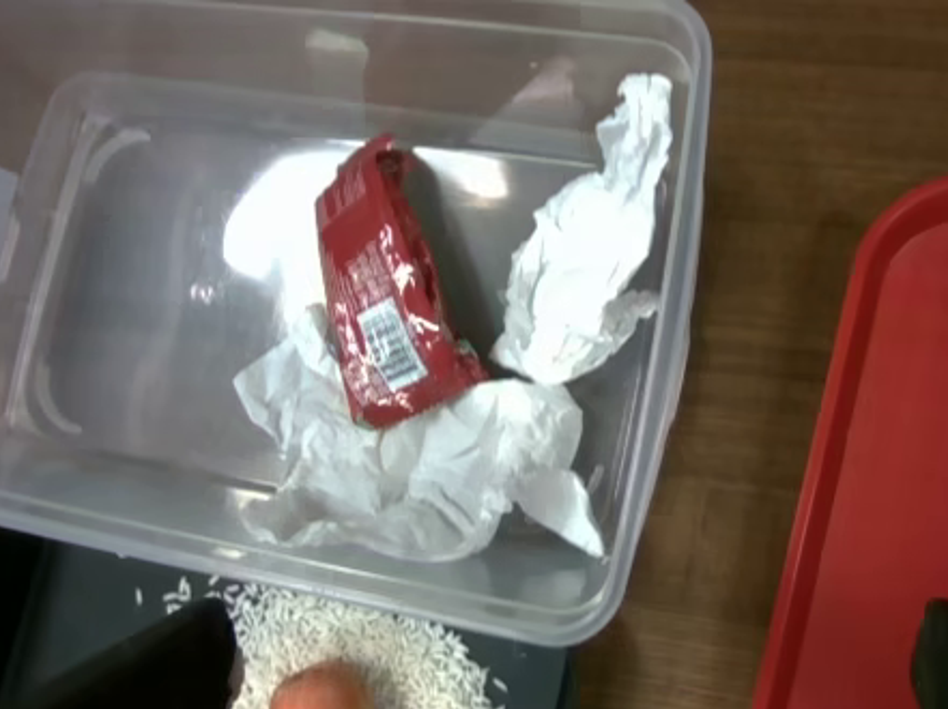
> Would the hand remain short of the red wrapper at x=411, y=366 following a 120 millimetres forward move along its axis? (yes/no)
Yes.
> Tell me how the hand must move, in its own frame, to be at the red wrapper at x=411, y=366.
Left: 6.3 centimetres, down: 3.6 centimetres and forward: 16.9 centimetres.
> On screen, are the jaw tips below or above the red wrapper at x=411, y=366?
Below.
